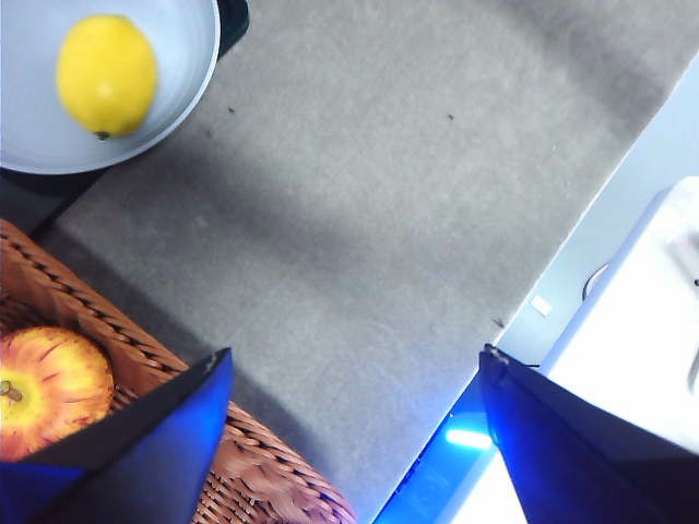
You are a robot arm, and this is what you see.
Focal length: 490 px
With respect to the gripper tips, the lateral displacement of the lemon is 15.1 centimetres left.
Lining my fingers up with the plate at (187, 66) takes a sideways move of 12.2 centimetres left.
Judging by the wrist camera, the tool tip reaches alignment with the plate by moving up.
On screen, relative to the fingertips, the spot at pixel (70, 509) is lower.
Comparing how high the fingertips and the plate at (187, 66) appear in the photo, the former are lower.
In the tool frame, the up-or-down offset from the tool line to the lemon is 7.3 centimetres up.
